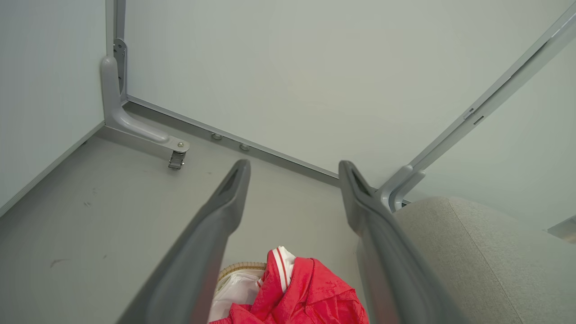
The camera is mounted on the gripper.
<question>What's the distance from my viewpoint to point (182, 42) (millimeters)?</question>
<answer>579 millimeters</answer>
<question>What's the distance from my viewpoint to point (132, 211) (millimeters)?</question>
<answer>541 millimeters</answer>
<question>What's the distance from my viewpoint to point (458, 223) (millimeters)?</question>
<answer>499 millimeters</answer>
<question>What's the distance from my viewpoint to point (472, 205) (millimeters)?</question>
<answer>554 millimeters</answer>
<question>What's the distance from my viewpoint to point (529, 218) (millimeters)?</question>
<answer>1027 millimeters</answer>
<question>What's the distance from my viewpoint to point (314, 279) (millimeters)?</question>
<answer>433 millimeters</answer>
